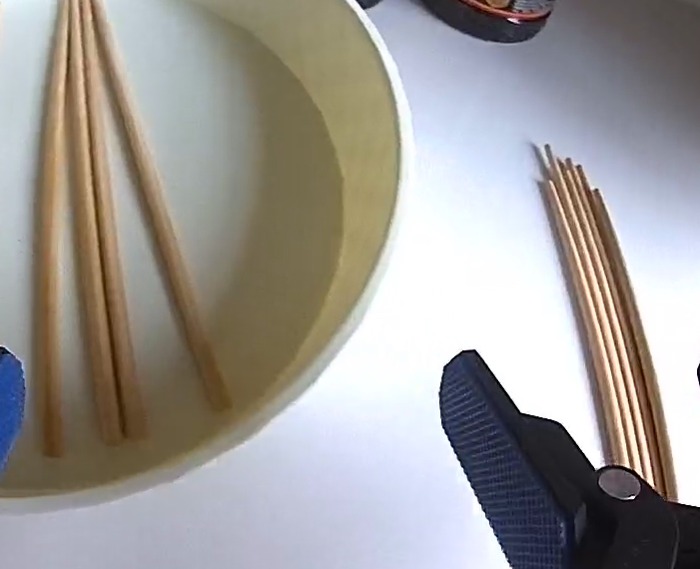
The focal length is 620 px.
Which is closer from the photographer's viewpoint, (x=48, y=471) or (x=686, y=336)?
(x=48, y=471)

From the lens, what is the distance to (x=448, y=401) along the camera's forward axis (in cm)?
12.2

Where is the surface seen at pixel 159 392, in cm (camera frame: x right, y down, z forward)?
(-6.6, 4.0, 20.9)

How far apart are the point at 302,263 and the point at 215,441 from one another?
10.5 centimetres

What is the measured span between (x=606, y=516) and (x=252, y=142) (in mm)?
227

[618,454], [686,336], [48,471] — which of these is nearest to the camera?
[48,471]

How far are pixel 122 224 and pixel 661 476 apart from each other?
0.278m

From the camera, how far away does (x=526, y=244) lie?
31.0 cm

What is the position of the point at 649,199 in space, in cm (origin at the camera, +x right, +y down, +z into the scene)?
(18.9, -4.5, 34.8)

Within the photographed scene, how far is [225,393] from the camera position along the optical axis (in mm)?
214

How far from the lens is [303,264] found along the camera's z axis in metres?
0.247

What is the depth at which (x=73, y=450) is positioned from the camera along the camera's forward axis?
7.51 inches

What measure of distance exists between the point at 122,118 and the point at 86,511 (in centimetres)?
17.1

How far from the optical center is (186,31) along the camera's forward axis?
286 millimetres

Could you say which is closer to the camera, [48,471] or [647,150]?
[48,471]

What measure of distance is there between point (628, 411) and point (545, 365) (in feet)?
0.169

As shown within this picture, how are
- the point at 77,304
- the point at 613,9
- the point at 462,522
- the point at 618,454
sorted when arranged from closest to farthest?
the point at 77,304 < the point at 462,522 < the point at 618,454 < the point at 613,9

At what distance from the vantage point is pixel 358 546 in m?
0.228

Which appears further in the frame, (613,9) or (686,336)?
(613,9)

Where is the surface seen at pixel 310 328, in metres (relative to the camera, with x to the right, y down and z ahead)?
(-0.015, 0.017, 0.236)

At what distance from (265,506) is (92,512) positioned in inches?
2.60

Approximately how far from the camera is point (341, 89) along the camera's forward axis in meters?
0.261

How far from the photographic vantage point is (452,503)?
0.244 meters
